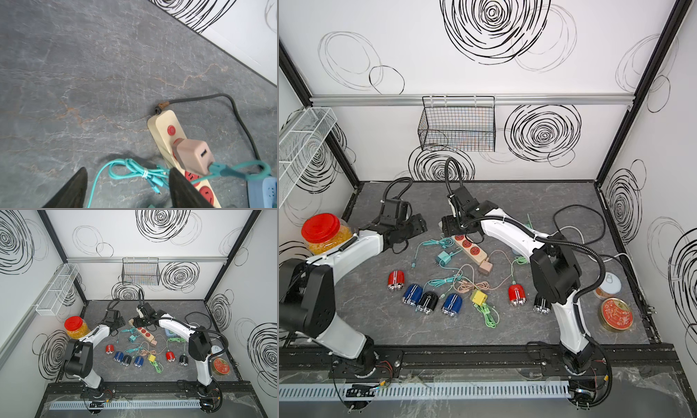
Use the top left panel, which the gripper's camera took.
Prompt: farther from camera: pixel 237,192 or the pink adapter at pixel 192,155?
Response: Pixel 237,192

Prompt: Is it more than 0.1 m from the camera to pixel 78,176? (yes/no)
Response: No

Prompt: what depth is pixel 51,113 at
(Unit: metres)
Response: 0.160 m

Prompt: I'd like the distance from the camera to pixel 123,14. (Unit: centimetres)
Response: 24.8 cm

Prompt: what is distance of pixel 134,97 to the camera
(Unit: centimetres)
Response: 22.2 cm

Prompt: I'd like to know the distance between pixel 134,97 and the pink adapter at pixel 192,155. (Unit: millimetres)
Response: 125 mm

